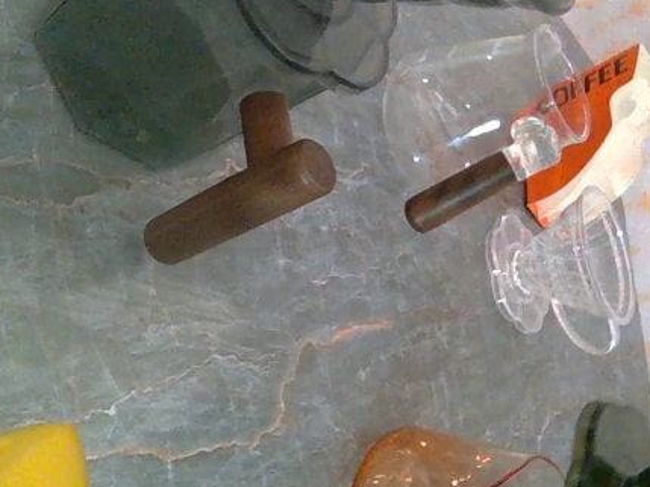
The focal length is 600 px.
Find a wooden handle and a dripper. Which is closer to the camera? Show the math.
Wooden handle: pixel (431, 208), depth: about 33.3 cm
Dripper: pixel (568, 269), depth: about 42.3 cm
Depths: 33.3 < 42.3
Closer: wooden handle
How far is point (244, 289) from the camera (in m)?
0.274
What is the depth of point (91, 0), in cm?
20.0
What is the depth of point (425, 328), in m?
0.381
